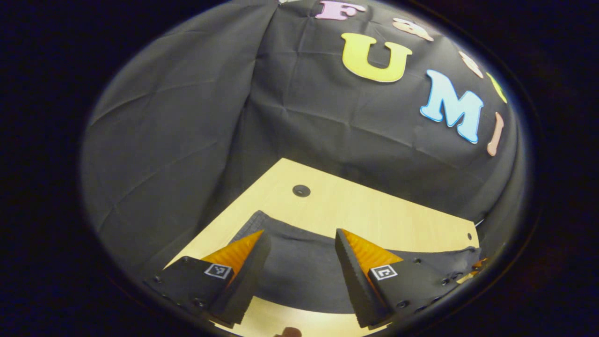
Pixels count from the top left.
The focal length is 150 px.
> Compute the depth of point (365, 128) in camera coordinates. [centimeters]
58.7 centimeters
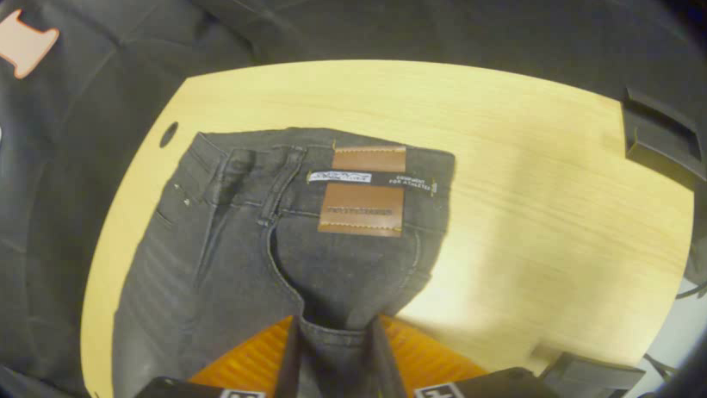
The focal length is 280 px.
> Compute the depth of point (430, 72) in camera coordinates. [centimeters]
21.6 centimeters
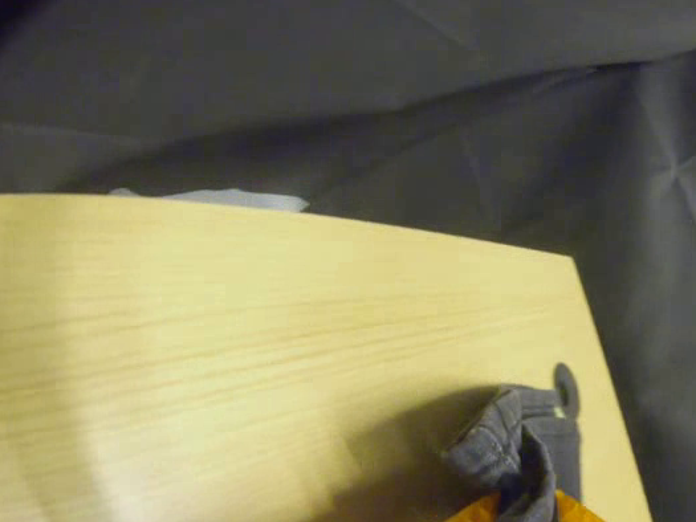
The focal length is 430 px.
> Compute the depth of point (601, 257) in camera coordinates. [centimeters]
62.1 centimeters
